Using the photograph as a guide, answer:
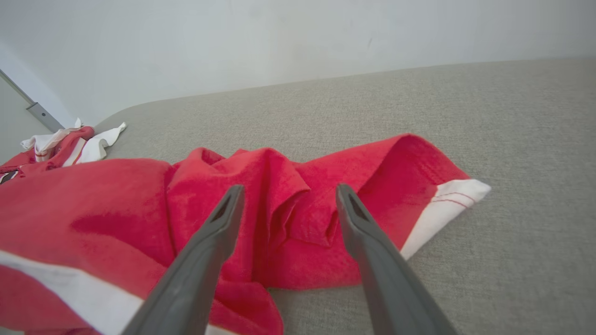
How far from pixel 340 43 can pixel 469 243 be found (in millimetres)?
419

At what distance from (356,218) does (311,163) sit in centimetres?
6.9

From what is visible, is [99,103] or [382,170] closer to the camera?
[382,170]

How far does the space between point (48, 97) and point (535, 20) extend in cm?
137.6

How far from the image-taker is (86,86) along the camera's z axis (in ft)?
2.346

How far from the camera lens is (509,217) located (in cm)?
12.9

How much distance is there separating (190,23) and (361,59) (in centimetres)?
37.4

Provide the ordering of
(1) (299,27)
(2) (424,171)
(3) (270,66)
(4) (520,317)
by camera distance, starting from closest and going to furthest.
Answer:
(4) (520,317)
(2) (424,171)
(1) (299,27)
(3) (270,66)

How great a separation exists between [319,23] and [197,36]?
277 mm

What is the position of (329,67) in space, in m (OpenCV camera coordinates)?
(0.067, -0.208, 0.475)

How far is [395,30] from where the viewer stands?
0.396 metres

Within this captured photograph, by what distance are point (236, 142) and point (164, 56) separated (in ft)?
1.578

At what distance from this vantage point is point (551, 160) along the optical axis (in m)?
0.146

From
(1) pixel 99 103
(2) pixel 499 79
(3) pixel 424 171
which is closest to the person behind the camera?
(3) pixel 424 171

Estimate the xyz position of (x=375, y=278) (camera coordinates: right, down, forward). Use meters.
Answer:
(0.023, 0.032, 0.066)

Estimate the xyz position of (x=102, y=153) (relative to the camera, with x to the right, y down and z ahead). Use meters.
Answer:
(-0.271, -0.019, 0.308)

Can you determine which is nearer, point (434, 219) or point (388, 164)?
point (434, 219)

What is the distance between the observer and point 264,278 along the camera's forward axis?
0.133m

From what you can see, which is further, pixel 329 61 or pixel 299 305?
pixel 329 61

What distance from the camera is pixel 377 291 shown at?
0.211 ft

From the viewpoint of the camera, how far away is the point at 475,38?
370 millimetres

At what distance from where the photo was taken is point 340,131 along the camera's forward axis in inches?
8.71

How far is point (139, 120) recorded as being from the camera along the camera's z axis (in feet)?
1.275
